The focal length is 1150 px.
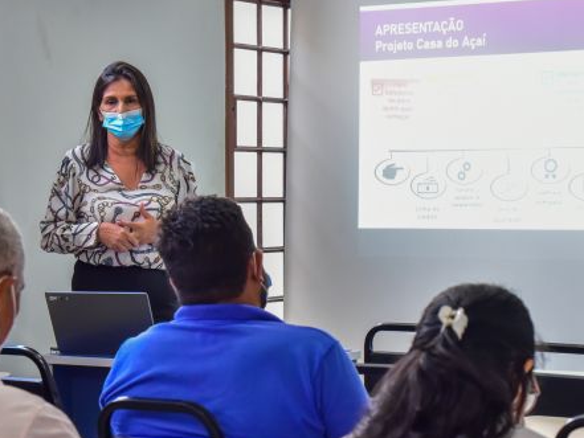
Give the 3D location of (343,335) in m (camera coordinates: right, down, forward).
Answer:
(0.27, 0.61, 6.01)

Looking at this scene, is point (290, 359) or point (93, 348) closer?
point (290, 359)

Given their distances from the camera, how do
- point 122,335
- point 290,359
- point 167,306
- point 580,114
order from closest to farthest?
1. point 290,359
2. point 122,335
3. point 167,306
4. point 580,114

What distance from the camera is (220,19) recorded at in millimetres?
6048

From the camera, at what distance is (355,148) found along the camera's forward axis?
595 centimetres

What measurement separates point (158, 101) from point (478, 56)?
5.24ft

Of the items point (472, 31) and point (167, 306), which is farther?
point (472, 31)

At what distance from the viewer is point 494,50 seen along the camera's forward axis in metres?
5.60

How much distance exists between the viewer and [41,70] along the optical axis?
5148 mm

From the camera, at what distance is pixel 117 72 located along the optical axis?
4373 millimetres

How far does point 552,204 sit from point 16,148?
97.9 inches

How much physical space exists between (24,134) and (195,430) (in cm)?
311

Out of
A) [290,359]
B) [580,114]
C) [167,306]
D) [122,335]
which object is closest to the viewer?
[290,359]

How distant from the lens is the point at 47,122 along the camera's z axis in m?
5.17

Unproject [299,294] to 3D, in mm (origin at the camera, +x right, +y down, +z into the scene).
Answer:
(43, 404, 6123)

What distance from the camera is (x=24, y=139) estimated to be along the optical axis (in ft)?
16.6

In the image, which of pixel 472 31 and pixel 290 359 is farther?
pixel 472 31

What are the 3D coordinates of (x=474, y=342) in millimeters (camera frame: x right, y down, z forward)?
(243, 163, 1509)

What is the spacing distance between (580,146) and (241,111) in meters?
1.83

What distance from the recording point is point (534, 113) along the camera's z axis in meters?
5.49

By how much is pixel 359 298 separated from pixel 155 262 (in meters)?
1.89

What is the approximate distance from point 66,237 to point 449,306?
2901mm

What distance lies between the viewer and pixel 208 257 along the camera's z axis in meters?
2.39
